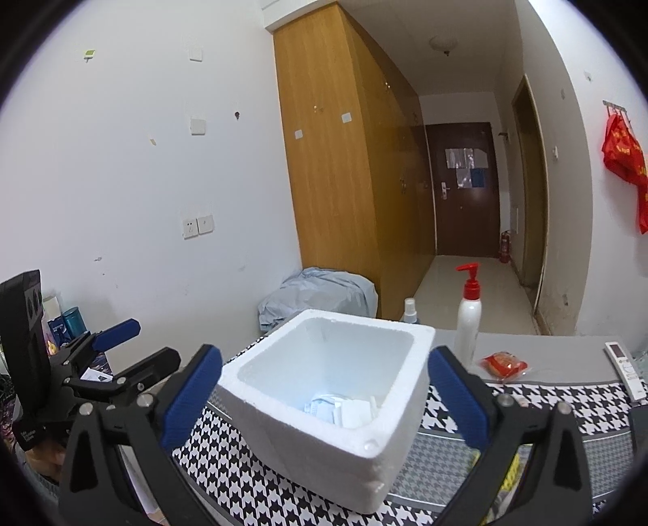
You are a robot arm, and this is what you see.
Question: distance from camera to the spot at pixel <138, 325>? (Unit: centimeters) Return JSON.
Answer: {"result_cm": 19.9}

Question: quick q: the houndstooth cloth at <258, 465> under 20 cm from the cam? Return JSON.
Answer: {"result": false}

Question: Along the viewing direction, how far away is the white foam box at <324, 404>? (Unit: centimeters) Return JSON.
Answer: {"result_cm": 31.7}

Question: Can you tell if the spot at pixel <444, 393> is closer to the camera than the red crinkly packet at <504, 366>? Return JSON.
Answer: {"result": true}

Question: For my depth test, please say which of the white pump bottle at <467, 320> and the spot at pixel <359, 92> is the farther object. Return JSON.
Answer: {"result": "spot at pixel <359, 92>"}

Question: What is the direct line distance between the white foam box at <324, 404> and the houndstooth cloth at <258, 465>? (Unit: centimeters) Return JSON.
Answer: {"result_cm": 13.2}

